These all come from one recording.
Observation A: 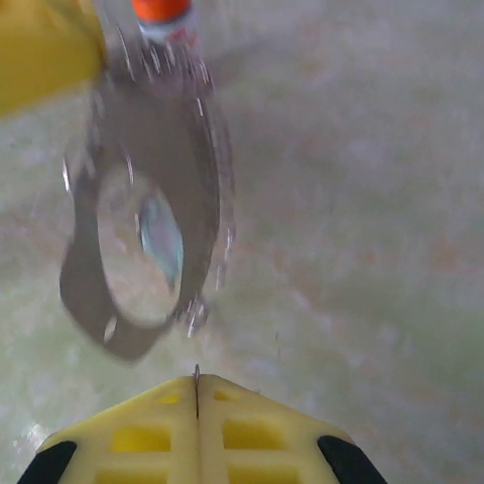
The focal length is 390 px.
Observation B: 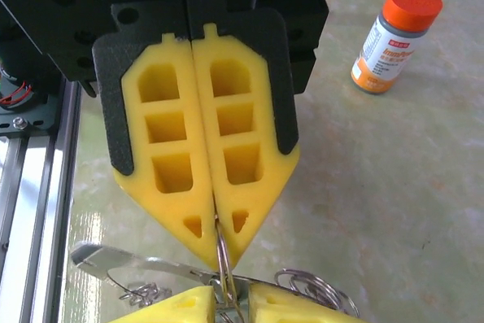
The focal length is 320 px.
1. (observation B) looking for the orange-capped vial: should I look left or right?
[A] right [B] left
A
